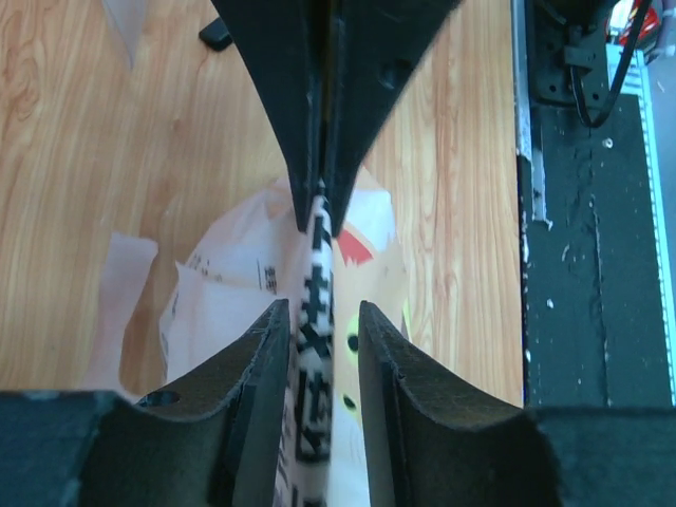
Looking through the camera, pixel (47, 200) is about 28.6 cm away.
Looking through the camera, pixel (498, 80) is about 38.3 cm away.
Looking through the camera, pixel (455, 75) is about 37.5 cm away.
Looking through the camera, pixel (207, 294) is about 18.4 cm away.
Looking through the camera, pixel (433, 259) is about 33.4 cm away.
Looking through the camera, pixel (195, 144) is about 31.6 cm away.
